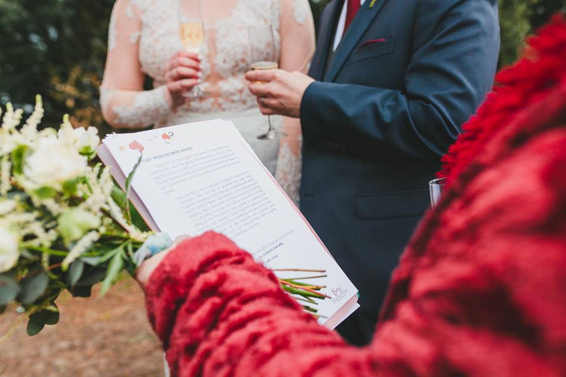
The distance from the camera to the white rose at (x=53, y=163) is 568 mm.
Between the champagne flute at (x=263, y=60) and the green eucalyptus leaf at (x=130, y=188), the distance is 637 mm.
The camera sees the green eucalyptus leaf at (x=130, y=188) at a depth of 665 mm.
